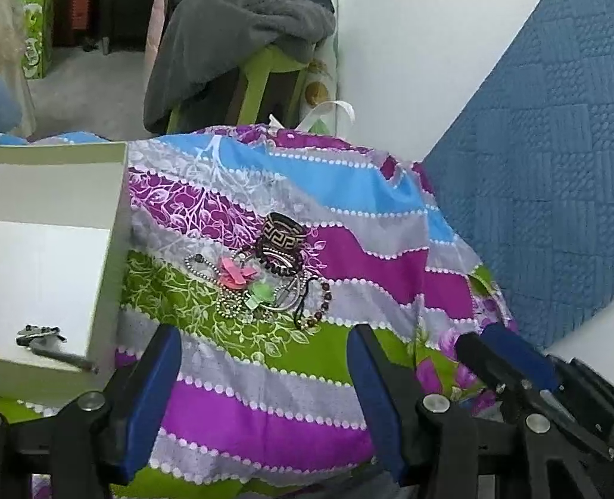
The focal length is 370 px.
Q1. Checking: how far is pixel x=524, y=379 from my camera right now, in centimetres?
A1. It's roughly 14.7 cm from the lens.

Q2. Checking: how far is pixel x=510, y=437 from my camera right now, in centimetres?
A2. It's roughly 7.2 cm from the lens.

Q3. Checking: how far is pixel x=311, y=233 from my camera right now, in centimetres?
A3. It's roughly 40.2 cm from the lens.

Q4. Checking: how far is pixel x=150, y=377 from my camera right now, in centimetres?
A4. It's roughly 8.6 cm from the lens.

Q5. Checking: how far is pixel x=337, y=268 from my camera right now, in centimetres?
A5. It's roughly 38.4 cm from the lens.

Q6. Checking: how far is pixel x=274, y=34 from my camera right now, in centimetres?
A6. It's roughly 61.3 cm from the lens.

